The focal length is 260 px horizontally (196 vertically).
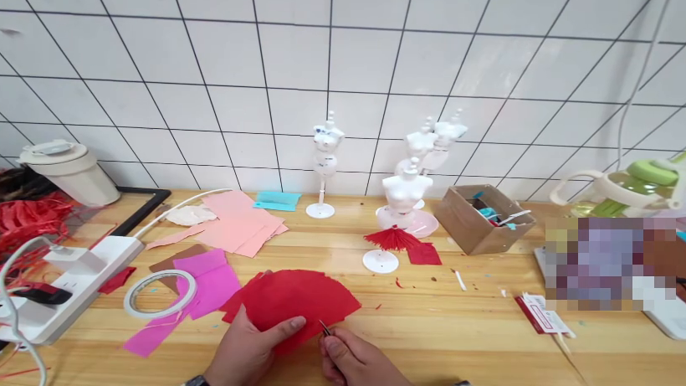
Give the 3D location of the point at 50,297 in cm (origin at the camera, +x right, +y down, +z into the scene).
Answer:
(-37.7, 17.6, 29.8)

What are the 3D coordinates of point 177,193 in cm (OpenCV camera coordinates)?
(-38.6, 0.3, 60.2)

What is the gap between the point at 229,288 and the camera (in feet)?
1.23

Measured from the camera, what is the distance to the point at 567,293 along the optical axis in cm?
37.9

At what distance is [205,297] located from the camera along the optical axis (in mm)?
358

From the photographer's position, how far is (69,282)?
13.32 inches

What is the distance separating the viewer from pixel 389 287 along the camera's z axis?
401 mm

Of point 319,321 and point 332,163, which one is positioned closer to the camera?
point 319,321

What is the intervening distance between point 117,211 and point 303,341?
0.52 m

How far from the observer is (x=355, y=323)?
336 mm

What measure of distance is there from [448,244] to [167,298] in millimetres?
502

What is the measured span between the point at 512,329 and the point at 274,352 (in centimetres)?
33.5

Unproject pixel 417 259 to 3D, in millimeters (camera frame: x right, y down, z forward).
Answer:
(134, 159, 459)

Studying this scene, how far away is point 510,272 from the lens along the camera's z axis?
455 mm

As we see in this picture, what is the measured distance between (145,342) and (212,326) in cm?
8.3

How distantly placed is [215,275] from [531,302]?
49.8cm

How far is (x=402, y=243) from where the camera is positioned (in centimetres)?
36.8

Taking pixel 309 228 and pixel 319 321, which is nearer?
pixel 319 321

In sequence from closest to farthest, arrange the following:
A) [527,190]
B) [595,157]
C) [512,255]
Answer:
[512,255] → [595,157] → [527,190]

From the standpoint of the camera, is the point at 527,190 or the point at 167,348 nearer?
the point at 167,348

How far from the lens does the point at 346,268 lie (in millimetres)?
432

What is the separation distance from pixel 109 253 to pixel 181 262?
10.6 centimetres

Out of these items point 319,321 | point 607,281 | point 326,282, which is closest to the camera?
point 319,321
